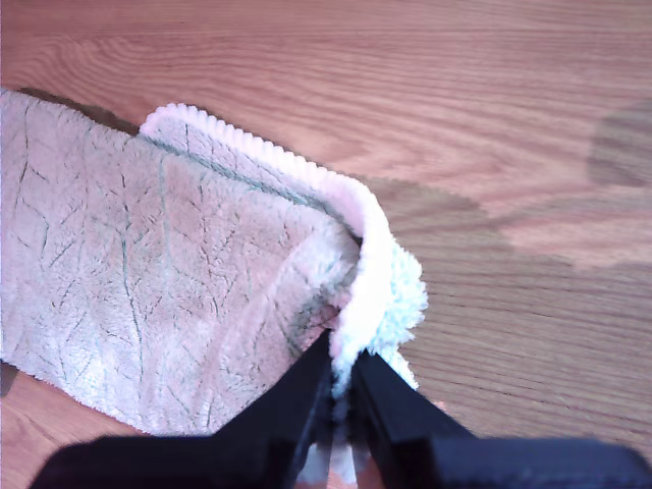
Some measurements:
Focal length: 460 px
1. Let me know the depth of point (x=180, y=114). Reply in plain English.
The depth is 22.6 cm.
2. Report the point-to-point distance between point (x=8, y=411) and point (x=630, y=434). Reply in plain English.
I'd say 29.8 cm.
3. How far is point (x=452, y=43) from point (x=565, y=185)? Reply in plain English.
About 7.2 cm, straight-line.
